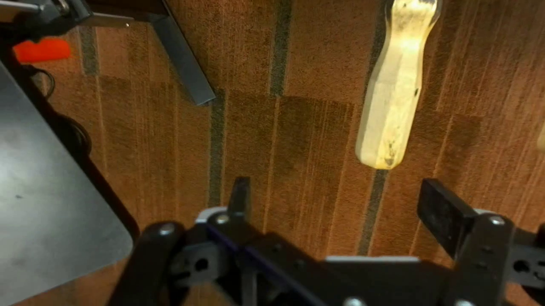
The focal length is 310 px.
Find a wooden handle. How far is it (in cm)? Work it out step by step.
Position in the image: (392, 97)
Opposite edges: (371, 75), (421, 88)
Span in the image = √((421 - 371)² + (88 - 75)²) = 52 px
Real span ≈ 3.6 cm
Depth = focal length · real span / span in the image = 310 · 3.6 / 52 = 21.5 cm
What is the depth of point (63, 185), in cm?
23.6
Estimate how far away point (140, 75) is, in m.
1.05
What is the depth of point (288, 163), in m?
1.17
